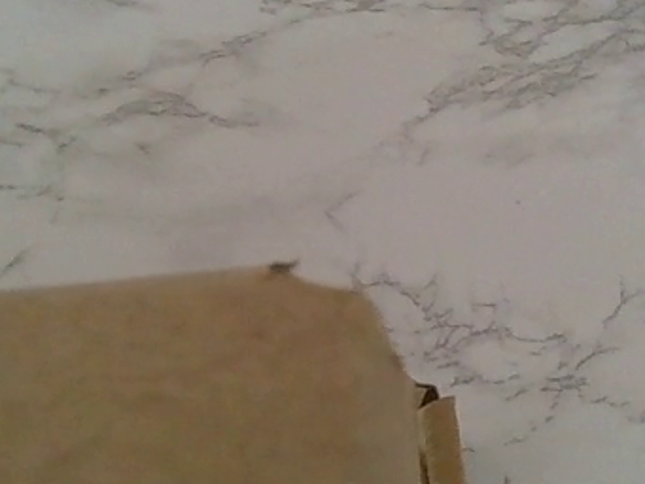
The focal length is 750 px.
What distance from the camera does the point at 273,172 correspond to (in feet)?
0.950

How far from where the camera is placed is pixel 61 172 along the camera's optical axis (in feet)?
0.998

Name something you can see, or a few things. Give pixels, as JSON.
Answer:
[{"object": "flat cardboard panel", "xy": [95, 483]}]

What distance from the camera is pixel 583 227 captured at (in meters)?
0.260

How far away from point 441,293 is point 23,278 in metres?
0.156

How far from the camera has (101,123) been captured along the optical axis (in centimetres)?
31.1

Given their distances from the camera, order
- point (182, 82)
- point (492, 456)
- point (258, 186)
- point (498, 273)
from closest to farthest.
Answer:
1. point (492, 456)
2. point (498, 273)
3. point (258, 186)
4. point (182, 82)

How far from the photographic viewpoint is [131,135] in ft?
1.007

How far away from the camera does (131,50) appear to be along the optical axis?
32.6cm

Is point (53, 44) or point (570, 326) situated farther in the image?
point (53, 44)

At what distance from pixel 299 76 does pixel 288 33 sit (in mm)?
24

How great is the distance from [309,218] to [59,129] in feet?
0.377

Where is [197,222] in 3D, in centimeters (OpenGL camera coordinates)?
(-4.7, 0.7, -28.5)

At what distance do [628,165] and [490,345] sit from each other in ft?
0.286

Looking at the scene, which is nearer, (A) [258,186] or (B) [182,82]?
(A) [258,186]

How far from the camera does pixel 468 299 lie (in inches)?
10.08

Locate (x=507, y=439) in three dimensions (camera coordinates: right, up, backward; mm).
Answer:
(59, -63, -234)

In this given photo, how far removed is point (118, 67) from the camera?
0.323 meters
